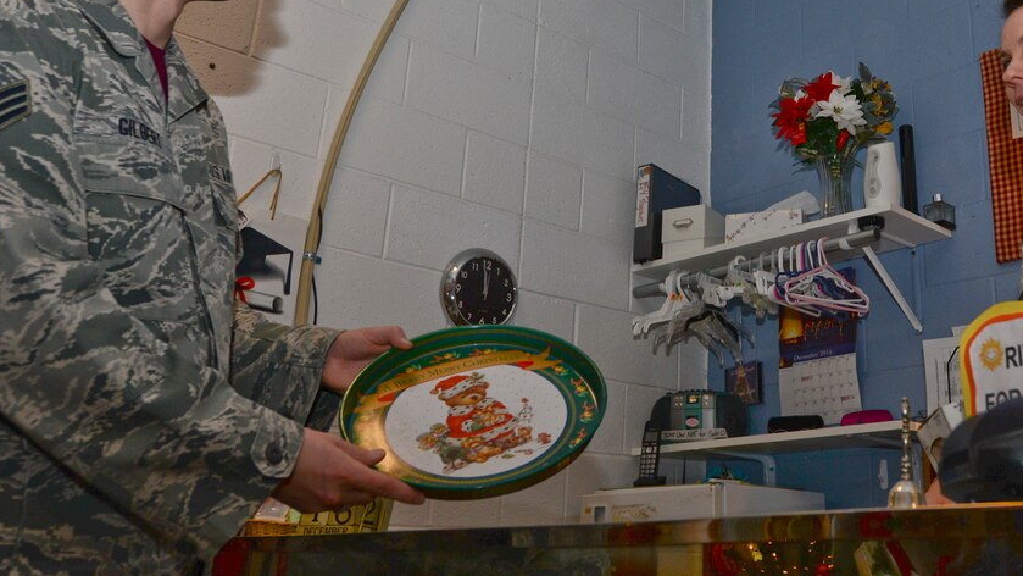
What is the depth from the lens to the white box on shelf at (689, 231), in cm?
331.8
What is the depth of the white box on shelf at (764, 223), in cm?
313.3
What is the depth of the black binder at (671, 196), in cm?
339.8
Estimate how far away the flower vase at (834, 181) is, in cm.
307.2
